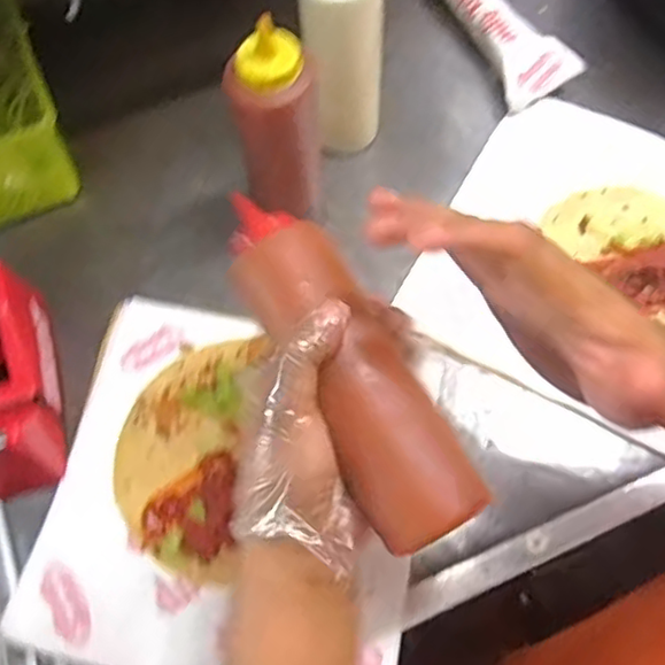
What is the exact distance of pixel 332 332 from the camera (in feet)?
1.13

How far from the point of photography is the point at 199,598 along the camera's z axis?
0.49 meters

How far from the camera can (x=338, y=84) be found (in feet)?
1.84

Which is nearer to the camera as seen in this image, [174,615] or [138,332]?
[174,615]

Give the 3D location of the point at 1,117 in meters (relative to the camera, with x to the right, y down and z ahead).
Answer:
(-0.299, -0.194, 0.614)

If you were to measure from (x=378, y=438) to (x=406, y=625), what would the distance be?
0.594 ft

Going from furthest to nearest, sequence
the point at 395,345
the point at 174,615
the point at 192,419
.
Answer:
the point at 192,419 → the point at 174,615 → the point at 395,345

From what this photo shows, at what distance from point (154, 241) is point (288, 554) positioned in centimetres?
33.2

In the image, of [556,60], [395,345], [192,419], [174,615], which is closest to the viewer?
[395,345]

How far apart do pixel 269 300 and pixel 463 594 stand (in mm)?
243

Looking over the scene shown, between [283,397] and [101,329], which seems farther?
[101,329]

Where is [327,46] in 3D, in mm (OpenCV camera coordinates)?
(-4, -216, 526)

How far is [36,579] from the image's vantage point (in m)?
0.49

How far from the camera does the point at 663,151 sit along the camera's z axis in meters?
0.62

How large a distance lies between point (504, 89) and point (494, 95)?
0.063ft

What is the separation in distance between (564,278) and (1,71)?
56.4 centimetres

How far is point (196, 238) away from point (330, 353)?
28.5cm

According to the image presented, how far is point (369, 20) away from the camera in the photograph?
0.51 metres

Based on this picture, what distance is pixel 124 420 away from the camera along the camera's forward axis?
52.9cm

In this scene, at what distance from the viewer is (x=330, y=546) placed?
34.3cm

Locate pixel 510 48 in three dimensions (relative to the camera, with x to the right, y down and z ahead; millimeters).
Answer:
(160, -256, 641)

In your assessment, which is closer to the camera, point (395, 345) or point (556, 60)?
point (395, 345)

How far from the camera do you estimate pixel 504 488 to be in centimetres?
51.5
